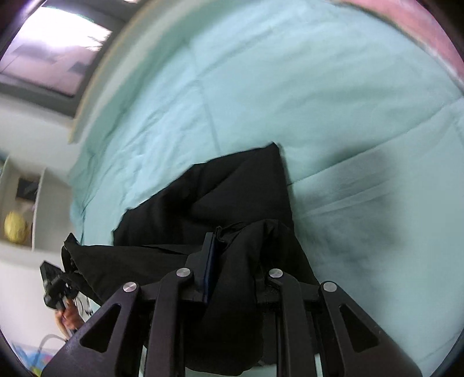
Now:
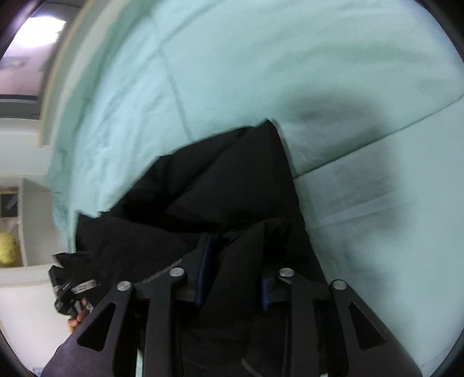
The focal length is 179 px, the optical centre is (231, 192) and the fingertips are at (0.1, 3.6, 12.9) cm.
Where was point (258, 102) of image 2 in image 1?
[269, 132]
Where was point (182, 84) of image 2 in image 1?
[215, 112]
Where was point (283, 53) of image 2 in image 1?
[289, 97]
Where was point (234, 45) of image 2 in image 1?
[256, 87]
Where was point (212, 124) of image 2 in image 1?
[236, 144]
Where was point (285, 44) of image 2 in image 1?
[291, 90]
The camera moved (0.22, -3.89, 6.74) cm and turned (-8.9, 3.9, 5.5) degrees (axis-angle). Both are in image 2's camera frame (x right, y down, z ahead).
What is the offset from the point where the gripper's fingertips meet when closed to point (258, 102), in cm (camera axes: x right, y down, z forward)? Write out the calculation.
Match in image 1: (269, 132)
Lens distortion: too large to triangulate
Depth ≈ 14.6 cm
Right of the camera ≈ 2.4 cm
Down from the camera ≈ -8.1 cm
Offset = (right, down, depth) - fingertips = (2.4, -8.1, 14.6) - (0.1, 3.6, 12.9) = (2.3, -11.7, 1.7) cm
Is that point where the fingertips would close? no
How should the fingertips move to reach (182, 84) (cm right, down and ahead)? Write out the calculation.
Match in image 1: (215, 112)
Lens distortion: too large to triangulate
Depth ≈ 19.0 cm
Right of the camera ≈ -6.2 cm
Down from the camera ≈ -13.6 cm
Offset = (right, down, depth) - fingertips = (-6.2, -13.6, 19.0) - (0.1, 3.6, 12.9) = (-6.3, -17.2, 6.1) cm
Is that point where the fingertips would close? no
